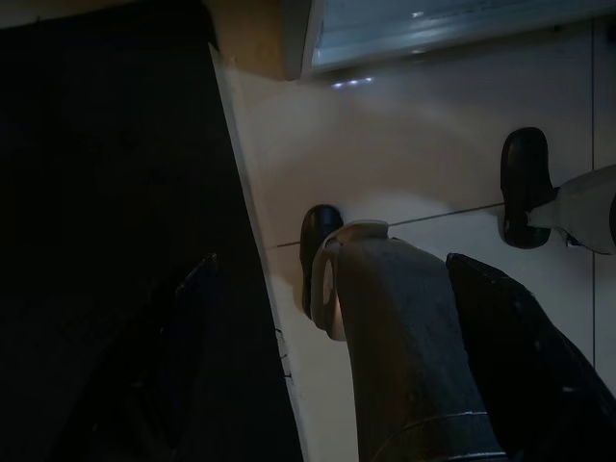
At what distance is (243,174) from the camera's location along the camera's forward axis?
58.2 cm

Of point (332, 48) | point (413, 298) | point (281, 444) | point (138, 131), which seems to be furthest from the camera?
point (281, 444)

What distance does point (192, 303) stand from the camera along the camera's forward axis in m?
0.088

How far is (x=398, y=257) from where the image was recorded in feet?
0.711

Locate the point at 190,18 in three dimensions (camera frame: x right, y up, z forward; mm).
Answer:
(-170, 297, 535)

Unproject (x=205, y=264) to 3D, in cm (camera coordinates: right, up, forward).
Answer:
(-2.8, -0.9, 10.1)

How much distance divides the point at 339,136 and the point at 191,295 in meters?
0.524

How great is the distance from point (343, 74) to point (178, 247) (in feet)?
1.186

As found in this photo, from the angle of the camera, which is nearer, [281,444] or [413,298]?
[413,298]

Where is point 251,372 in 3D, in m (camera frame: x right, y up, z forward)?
(-0.099, -0.241, 0.644)

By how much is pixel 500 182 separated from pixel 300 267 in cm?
34.7

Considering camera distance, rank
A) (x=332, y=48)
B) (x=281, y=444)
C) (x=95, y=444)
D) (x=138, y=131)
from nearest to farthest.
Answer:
(x=95, y=444) → (x=332, y=48) → (x=138, y=131) → (x=281, y=444)

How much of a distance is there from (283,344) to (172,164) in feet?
1.109

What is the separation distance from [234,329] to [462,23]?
0.544 m

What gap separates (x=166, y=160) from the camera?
0.567 m

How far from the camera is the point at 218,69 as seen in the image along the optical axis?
54.9 cm

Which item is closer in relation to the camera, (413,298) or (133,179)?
(413,298)

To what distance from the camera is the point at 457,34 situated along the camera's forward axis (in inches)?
19.08

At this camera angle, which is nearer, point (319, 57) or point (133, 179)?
point (319, 57)

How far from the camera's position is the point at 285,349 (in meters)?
0.645

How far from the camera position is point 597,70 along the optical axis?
1.903ft

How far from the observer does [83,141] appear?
0.557 m

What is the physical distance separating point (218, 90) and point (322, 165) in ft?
0.615
